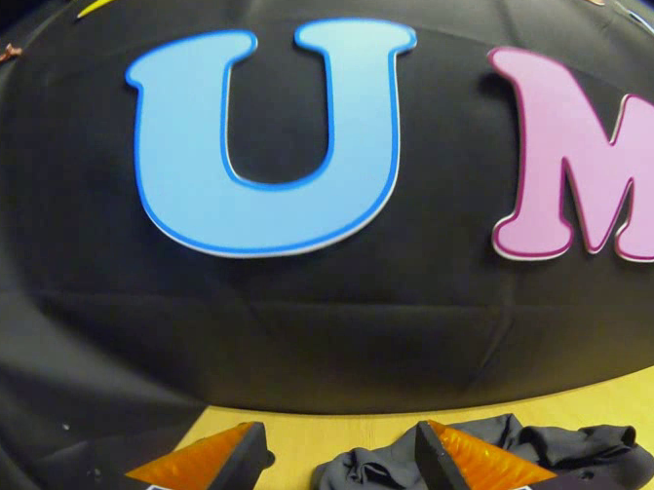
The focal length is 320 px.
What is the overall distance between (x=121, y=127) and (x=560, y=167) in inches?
21.13

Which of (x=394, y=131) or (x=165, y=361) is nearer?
(x=394, y=131)

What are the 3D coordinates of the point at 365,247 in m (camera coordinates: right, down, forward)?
(0.040, 0.003, 0.327)

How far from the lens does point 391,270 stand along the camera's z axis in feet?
1.092

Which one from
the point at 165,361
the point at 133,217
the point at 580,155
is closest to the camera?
the point at 580,155

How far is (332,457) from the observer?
34.8 cm

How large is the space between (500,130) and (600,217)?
0.592ft

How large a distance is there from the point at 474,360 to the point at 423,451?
323 mm

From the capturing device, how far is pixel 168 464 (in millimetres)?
75

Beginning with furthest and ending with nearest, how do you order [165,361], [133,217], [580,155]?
[165,361] → [133,217] → [580,155]

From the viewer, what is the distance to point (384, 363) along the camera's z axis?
0.384 m

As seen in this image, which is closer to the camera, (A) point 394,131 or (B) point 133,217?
(A) point 394,131

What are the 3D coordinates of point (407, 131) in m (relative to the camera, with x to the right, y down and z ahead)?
(0.078, -0.132, 0.286)

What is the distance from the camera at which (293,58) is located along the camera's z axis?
10.82 inches

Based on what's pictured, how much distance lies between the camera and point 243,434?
0.109 m

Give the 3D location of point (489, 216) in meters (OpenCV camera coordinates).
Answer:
(0.172, -0.039, 0.300)

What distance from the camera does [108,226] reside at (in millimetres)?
363

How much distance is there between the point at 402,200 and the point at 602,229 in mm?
269

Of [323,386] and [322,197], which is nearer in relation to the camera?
[322,197]

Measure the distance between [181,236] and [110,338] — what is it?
10.90 inches

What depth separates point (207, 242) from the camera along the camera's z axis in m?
0.342

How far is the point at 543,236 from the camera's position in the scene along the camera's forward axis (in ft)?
0.964

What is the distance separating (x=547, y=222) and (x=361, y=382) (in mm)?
346
